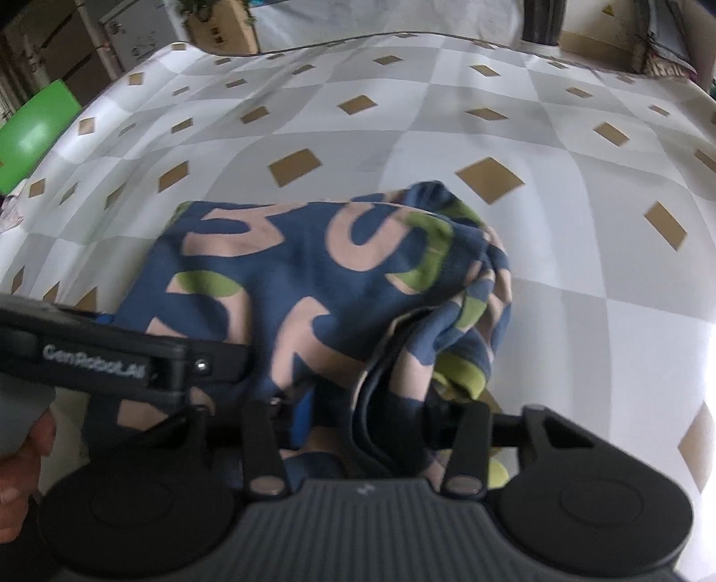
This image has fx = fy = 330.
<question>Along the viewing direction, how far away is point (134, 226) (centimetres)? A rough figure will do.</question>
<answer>29 cm</answer>
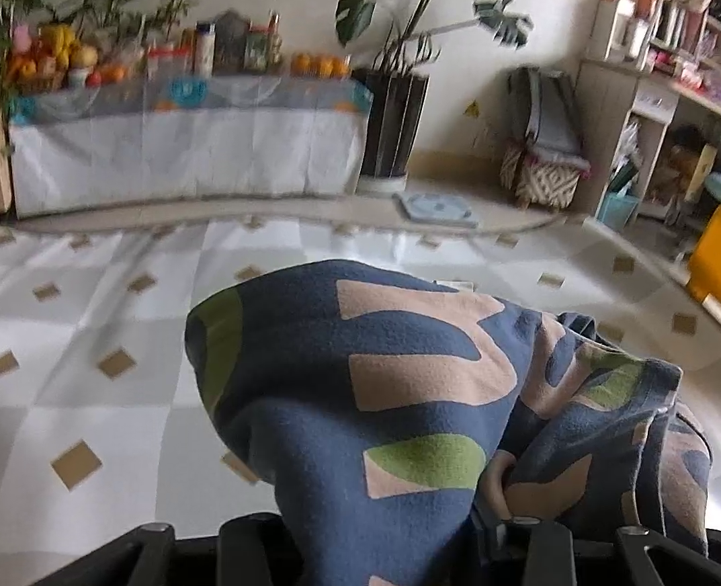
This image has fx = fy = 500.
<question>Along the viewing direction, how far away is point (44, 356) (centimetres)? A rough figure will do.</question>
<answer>56 cm</answer>
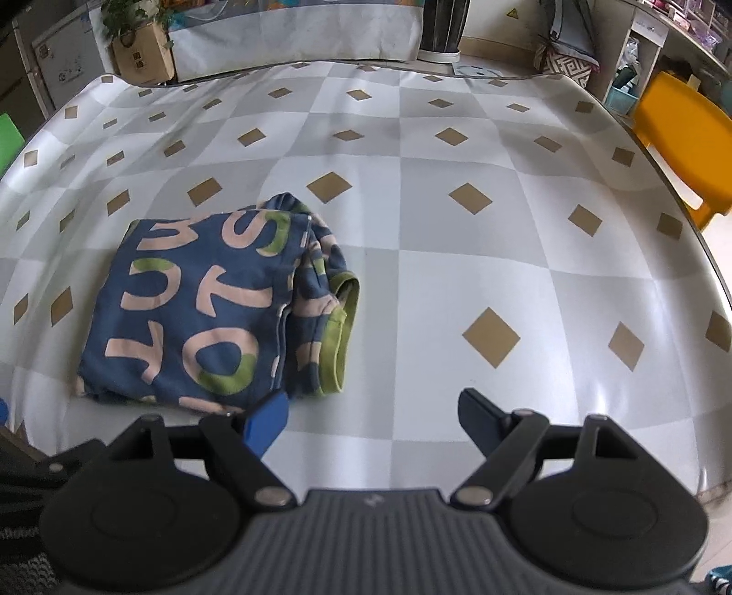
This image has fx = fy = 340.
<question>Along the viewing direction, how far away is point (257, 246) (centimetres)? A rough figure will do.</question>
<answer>32 cm</answer>
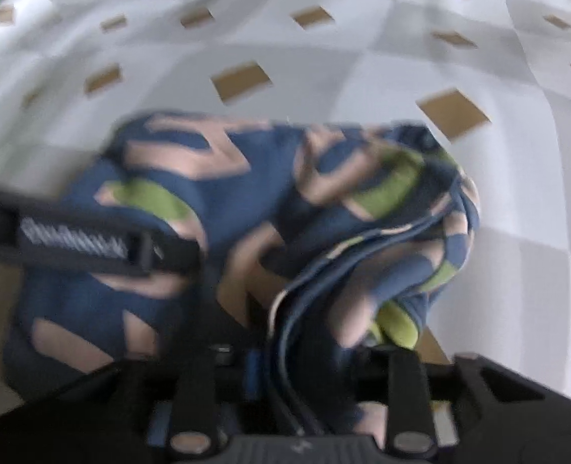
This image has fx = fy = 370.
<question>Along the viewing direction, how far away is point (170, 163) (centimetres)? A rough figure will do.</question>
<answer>19 cm</answer>
